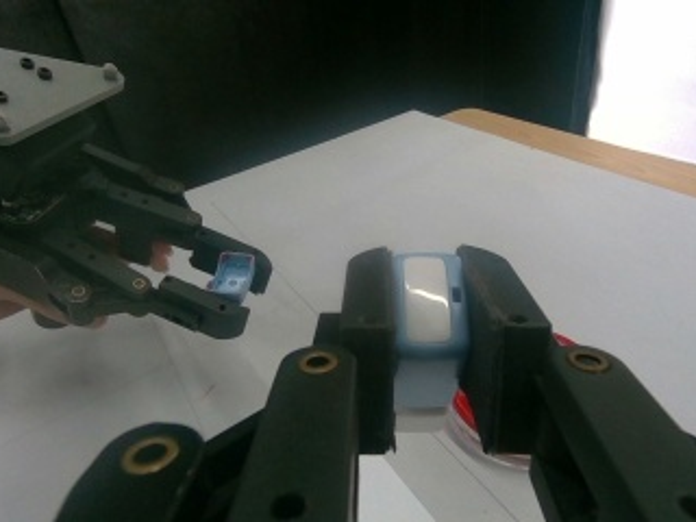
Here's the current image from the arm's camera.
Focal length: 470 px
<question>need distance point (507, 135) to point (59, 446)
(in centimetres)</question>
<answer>51.3 cm</answer>
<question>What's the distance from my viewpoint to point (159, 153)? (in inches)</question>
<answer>45.7 in</answer>
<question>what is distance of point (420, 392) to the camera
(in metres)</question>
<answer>0.093 m</answer>
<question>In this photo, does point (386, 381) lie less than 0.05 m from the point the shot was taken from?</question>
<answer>No</answer>
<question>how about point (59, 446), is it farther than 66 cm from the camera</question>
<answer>No</answer>
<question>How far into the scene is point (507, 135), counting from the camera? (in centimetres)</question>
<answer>55.0 cm</answer>
